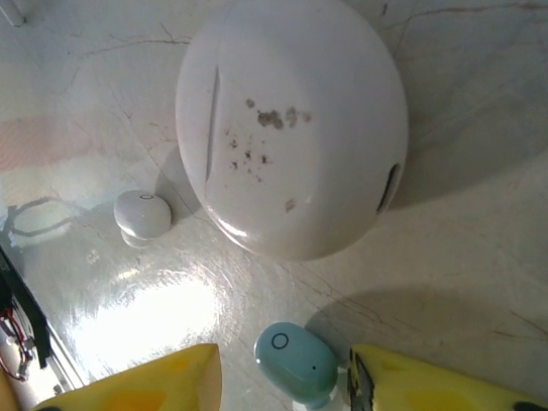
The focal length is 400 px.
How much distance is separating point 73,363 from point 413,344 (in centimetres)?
30.7

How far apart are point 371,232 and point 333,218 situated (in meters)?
0.020

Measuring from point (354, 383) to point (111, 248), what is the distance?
0.136 meters

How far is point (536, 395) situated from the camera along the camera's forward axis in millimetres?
64

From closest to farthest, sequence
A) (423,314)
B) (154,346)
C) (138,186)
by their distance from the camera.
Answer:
(423,314)
(138,186)
(154,346)

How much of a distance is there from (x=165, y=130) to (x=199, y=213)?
2.8cm

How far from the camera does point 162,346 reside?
17.1 cm

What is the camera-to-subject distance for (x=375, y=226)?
0.079 metres

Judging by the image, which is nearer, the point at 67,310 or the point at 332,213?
the point at 332,213

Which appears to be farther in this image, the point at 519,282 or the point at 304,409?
the point at 304,409

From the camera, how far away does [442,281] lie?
0.071m

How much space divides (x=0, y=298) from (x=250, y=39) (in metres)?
0.426

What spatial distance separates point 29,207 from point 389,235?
272 millimetres

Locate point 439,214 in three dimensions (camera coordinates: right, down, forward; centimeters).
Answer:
(2.9, 0.2, 6.9)

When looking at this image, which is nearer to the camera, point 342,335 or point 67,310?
point 342,335

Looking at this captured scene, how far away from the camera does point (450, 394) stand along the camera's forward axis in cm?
6.8

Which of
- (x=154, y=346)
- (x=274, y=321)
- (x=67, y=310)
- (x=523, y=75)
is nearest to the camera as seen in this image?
(x=523, y=75)

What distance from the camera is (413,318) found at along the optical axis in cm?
7.8

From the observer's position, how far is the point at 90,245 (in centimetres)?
20.3

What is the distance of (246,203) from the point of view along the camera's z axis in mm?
72

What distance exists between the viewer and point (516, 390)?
0.215 feet

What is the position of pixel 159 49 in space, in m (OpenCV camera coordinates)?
(-0.033, -0.045, 0.116)

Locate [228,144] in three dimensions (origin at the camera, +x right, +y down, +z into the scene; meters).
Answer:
(-0.008, -0.011, 0.071)
